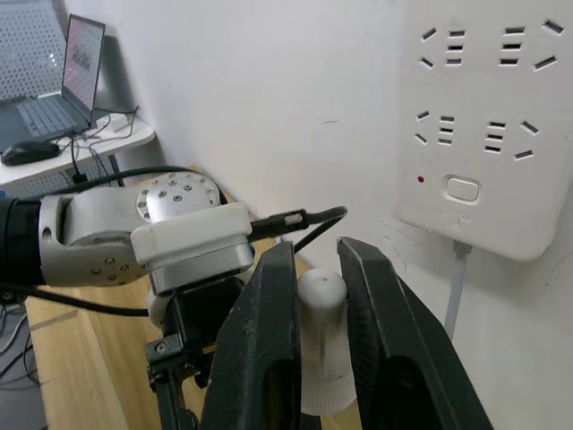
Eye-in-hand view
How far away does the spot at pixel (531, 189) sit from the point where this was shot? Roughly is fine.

17 centimeters

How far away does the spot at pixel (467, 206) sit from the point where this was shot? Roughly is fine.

19 centimeters

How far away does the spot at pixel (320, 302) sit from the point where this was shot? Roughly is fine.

8 centimeters

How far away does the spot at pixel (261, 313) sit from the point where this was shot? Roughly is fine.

7 centimeters

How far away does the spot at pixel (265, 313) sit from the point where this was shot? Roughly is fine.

7 centimeters

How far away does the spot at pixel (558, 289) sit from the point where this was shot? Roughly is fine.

20 centimeters

